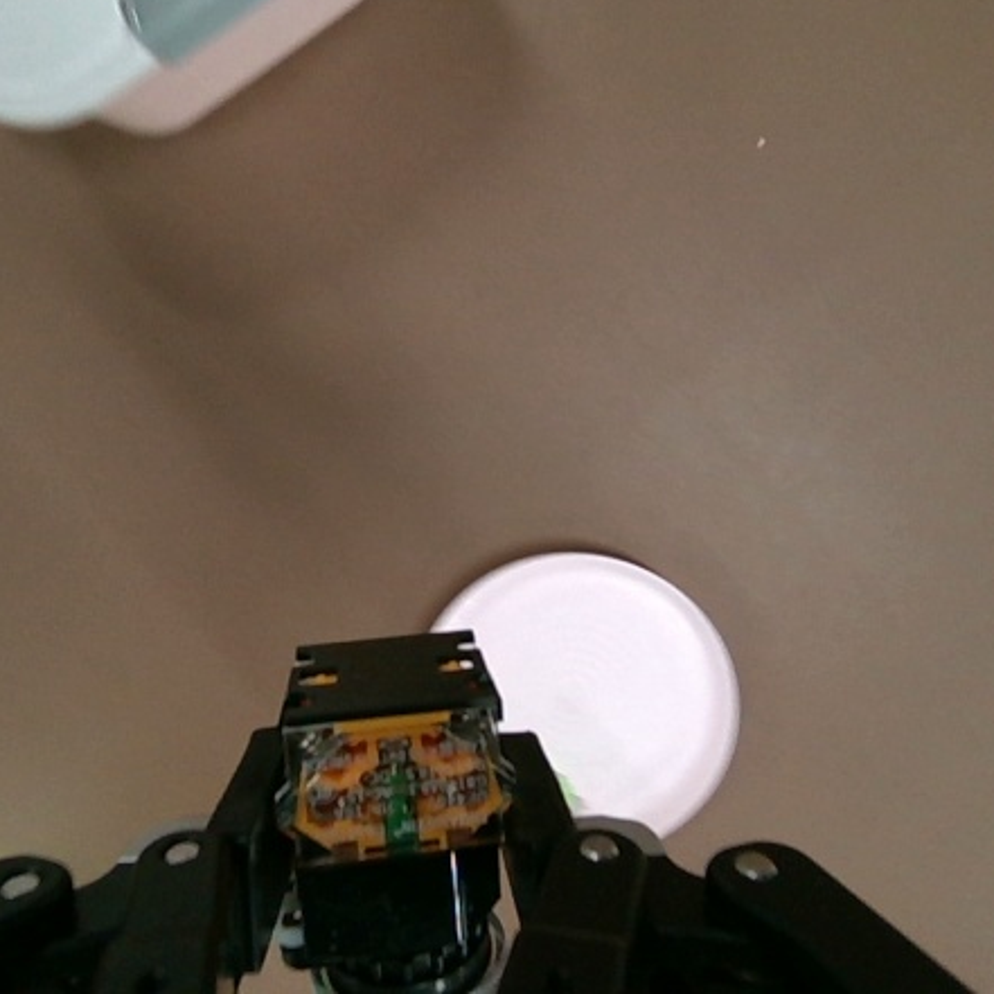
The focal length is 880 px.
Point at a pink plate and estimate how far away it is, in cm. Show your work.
Position in the image: (620, 668)
Endpoints: (516, 561), (706, 798)
Apparent size = sqrt((706 - 516)^2 + (798 - 561)^2) = 304 px
Actual size: about 18.0 cm
Depth = focal length * actual size / apparent size = 880 * 18.0 / 304 = 52.1 cm
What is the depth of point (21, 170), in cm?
50.8
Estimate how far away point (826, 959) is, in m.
0.09
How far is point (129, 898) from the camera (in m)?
0.11
